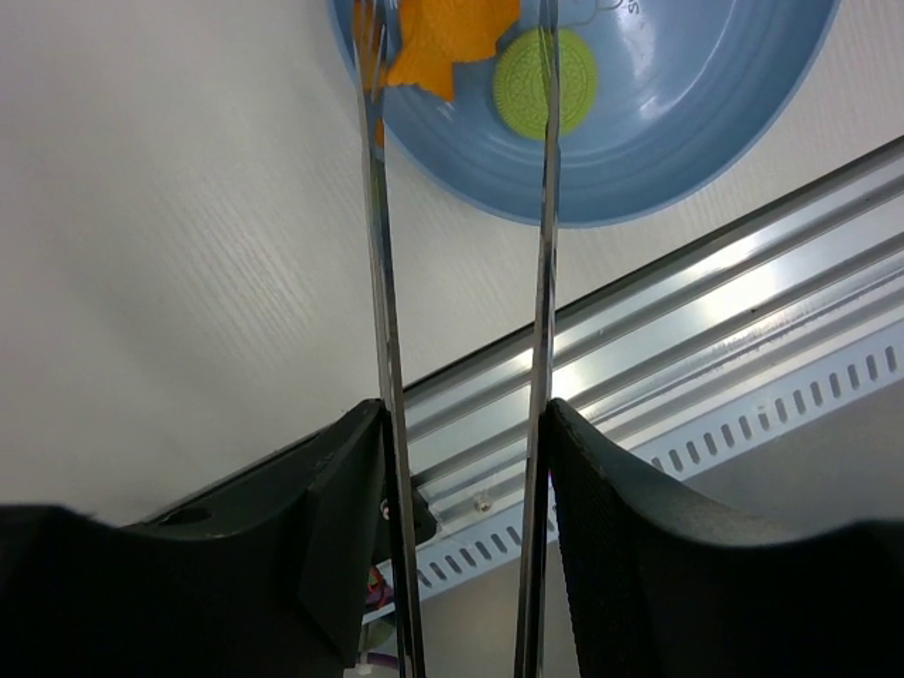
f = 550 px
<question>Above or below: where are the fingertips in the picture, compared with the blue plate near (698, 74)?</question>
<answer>below</answer>
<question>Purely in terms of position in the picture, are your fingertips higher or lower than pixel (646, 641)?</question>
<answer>higher</answer>
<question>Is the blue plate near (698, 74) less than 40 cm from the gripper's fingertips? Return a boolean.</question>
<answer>true</answer>
